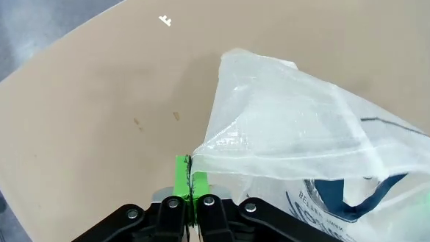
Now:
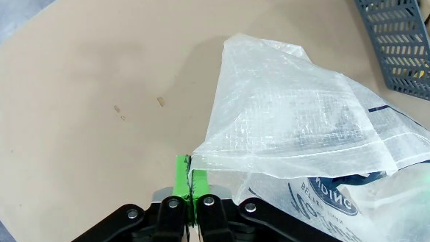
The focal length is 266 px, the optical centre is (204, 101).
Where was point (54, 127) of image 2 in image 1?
[77, 136]
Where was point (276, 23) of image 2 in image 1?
[278, 49]
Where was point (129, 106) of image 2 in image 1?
[147, 120]
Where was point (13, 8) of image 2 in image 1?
[33, 26]
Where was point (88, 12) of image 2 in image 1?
[112, 35]
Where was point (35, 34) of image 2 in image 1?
[64, 52]
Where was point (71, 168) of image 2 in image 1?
[91, 174]
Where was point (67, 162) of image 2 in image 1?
[87, 169]
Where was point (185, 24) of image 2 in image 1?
[197, 49]
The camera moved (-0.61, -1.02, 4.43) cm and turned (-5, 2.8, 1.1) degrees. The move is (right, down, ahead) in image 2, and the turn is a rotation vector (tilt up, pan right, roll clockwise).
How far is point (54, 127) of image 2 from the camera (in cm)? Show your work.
In image 1: (77, 136)
Lens distortion: too large to triangulate
Estimated depth ≈ 32.8 cm
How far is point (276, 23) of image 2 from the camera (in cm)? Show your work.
In image 1: (278, 49)
Lens distortion: too large to triangulate
Estimated depth ≈ 33.1 cm
